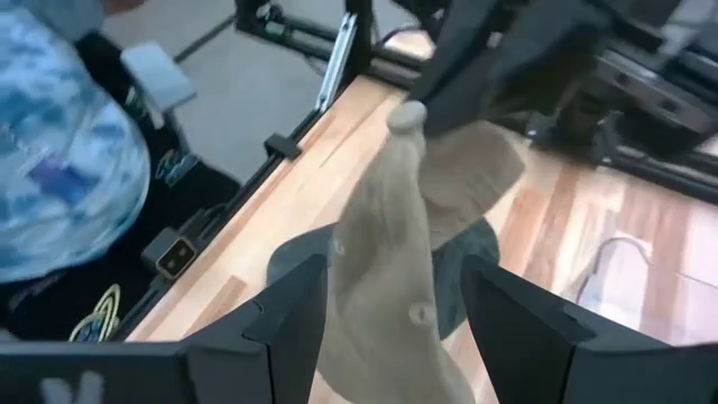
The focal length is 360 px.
Operator: Which sits further from the lens, the surface at (550, 65) or the surface at (611, 190)?
Robot: The surface at (611, 190).
Operator: Is the surface at (460, 102) more remote from the camera than the surface at (304, 209)? (yes/no)
Robot: No.
Operator: Who's farther from the camera here, the surface at (643, 115) or the surface at (82, 203)?
Robot: The surface at (82, 203).
Operator: If I'm looking through this camera, how far away is the surface at (61, 82)?
Robot: Approximately 61.1 centimetres.
Operator: Give me the direct distance from the surface at (304, 209) to the surface at (550, 65).
Robot: Approximately 37.7 centimetres.
